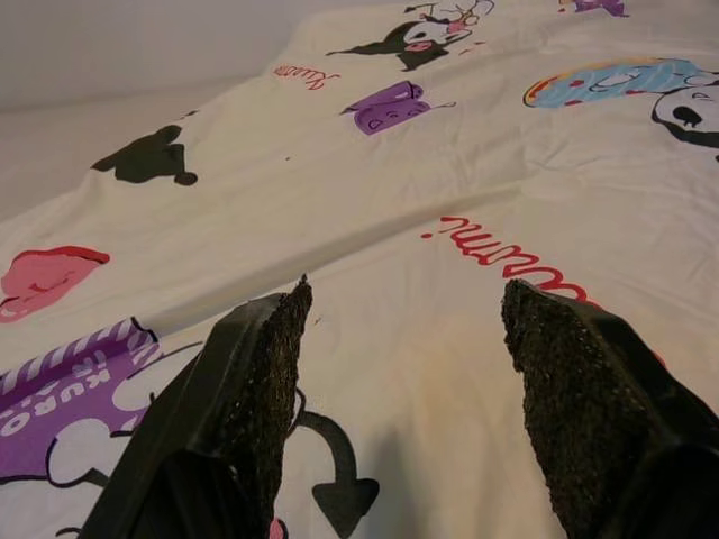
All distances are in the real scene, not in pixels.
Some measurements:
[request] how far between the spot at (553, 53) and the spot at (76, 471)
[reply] 55.4 centimeters
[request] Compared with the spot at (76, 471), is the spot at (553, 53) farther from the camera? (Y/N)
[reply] Y
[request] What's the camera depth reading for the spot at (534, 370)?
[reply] 9.4 centimeters
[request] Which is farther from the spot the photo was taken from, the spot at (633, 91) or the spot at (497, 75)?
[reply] the spot at (497, 75)
